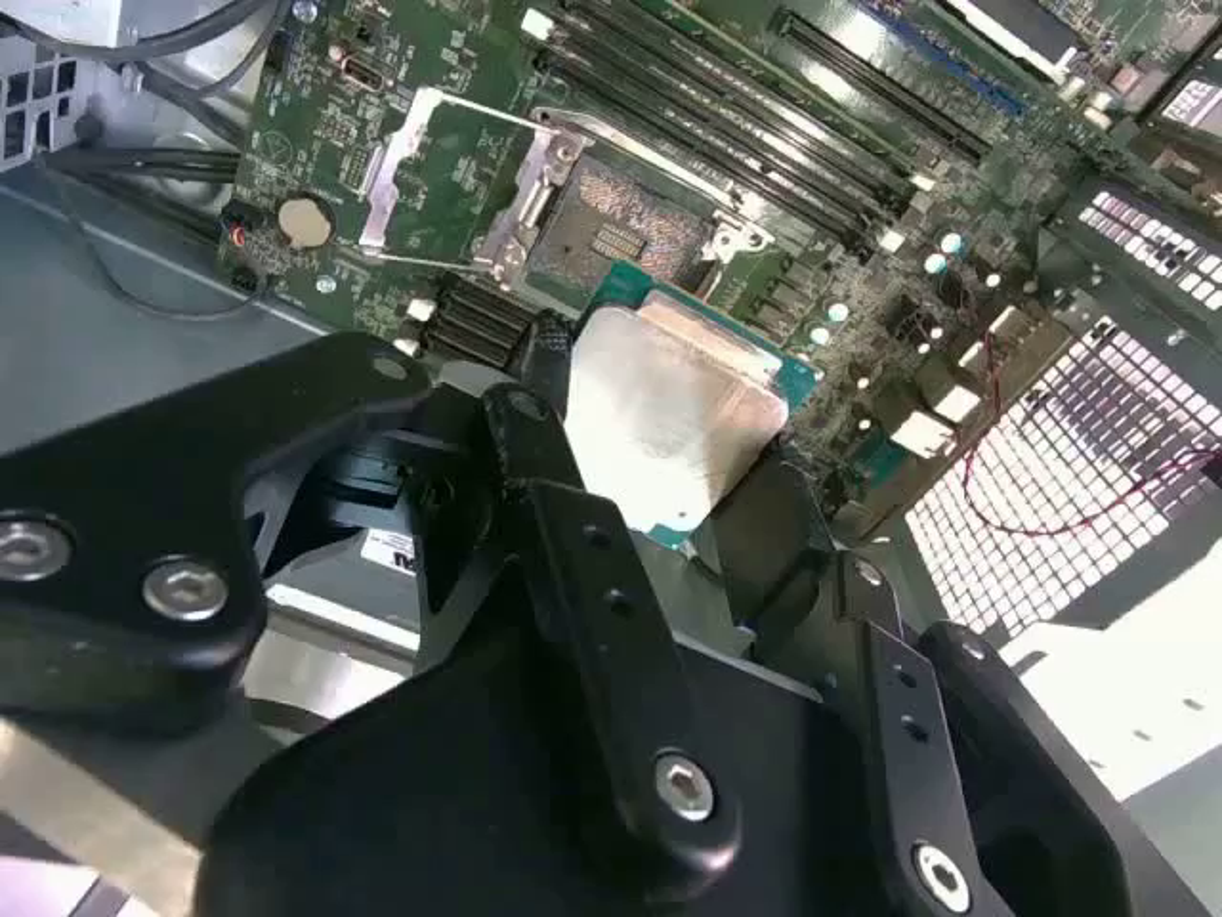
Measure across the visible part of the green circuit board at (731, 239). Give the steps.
True span ≈ 31.3 cm
Edges: (226, 239), (1033, 239)
Span in pixels = 1033 - 226 = 807 px
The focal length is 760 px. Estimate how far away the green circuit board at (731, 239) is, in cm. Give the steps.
Distance = focal length * true span / span in pixels = 760 * 31.3 / 807 = 29.5 cm
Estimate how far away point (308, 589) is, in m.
0.21
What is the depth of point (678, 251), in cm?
30.2
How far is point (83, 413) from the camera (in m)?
0.23
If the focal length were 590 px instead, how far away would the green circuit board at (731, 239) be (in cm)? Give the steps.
Distance = focal length * true span / span in pixels = 590 * 31.3 / 807 = 22.9 cm
